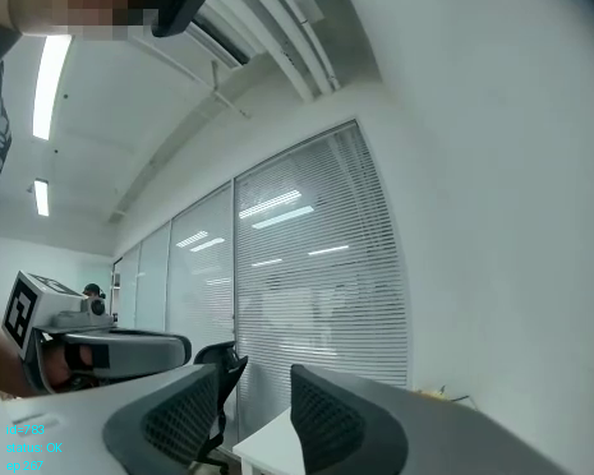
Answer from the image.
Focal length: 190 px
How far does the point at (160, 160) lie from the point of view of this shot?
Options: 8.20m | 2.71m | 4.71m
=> 2.71m
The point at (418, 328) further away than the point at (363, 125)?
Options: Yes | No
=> No
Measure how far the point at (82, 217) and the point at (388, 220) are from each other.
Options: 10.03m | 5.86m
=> 5.86m
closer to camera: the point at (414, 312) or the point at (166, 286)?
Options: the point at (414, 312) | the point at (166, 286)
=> the point at (414, 312)
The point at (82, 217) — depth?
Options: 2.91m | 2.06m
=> 2.91m
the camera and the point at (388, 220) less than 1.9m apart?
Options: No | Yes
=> Yes
